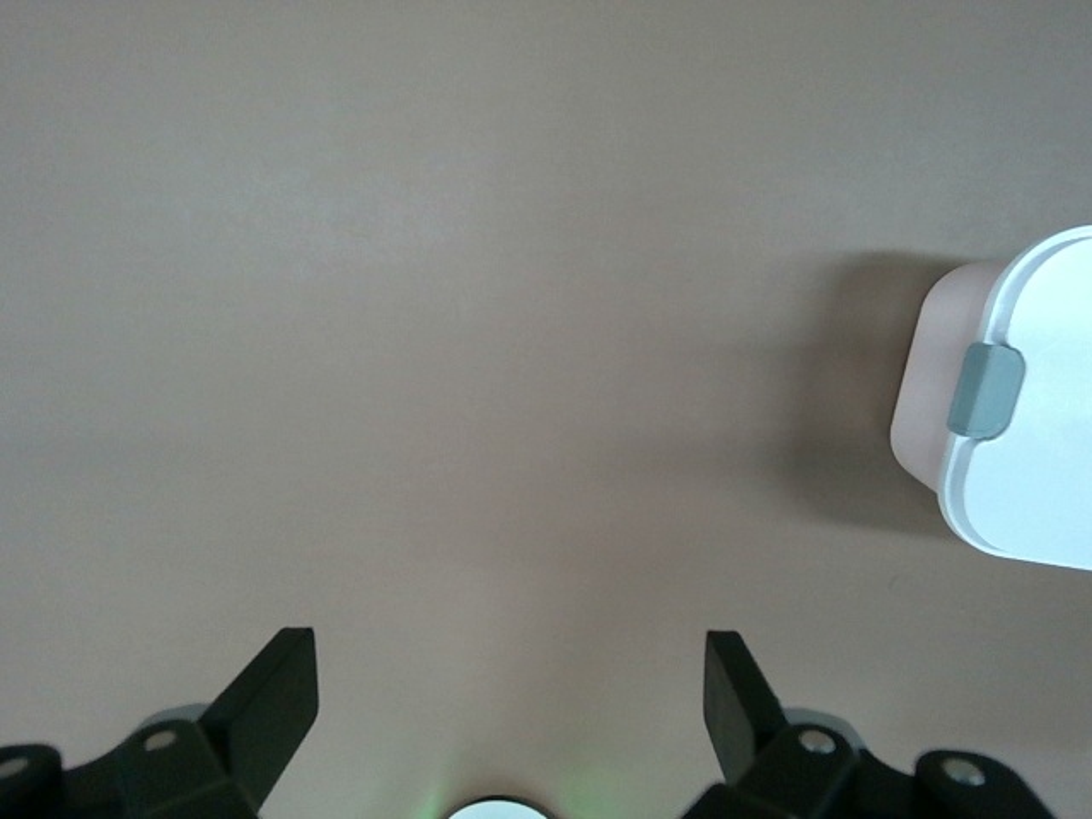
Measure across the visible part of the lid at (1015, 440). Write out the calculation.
Actual size ~ 21.1 cm
Endpoints: (1015, 261), (1015, 557)
Apparent size = 557 - 261 = 296 px
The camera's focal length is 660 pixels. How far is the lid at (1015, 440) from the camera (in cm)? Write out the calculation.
Distance = focal length * actual size / apparent size = 660 * 21.1 / 296 = 47.0 cm
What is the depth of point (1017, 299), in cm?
43.8
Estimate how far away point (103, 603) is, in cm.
65.9
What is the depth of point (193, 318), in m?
0.598
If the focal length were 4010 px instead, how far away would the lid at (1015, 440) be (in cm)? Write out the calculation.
Distance = focal length * actual size / apparent size = 4010 * 21.1 / 296 = 285.8 cm
